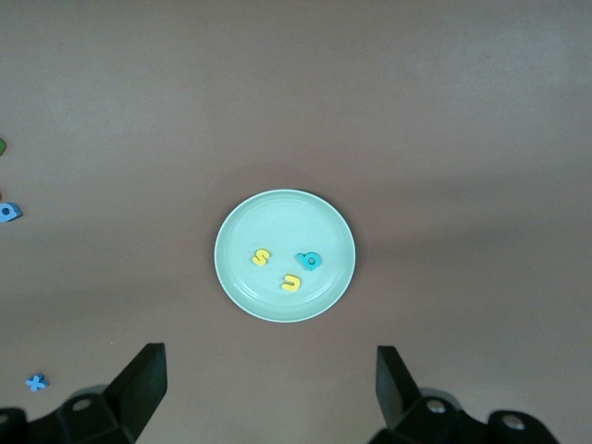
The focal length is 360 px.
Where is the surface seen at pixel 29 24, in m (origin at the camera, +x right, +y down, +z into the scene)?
(-0.340, -0.252, 0.450)

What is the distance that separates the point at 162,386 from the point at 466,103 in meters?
0.49

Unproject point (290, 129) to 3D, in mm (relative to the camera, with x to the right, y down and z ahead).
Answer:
(-10, -128, 485)

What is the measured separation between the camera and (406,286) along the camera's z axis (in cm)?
54.4

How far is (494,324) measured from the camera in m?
0.56

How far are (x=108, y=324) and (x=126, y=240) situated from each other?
0.14 m

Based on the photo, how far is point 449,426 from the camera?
9.6 centimetres

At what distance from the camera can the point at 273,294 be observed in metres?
0.54

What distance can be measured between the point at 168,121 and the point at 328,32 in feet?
0.79

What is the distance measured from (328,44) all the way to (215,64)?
150 millimetres

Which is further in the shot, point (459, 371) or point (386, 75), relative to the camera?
point (459, 371)

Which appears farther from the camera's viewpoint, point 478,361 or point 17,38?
point 478,361

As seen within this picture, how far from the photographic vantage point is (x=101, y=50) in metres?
0.46

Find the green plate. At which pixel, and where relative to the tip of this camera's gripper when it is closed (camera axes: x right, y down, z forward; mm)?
(240, 222), offset (-71, -61, 346)

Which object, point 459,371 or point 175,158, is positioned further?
point 459,371

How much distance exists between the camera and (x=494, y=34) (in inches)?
18.11

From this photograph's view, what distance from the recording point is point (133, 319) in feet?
1.81

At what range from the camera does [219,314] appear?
552mm
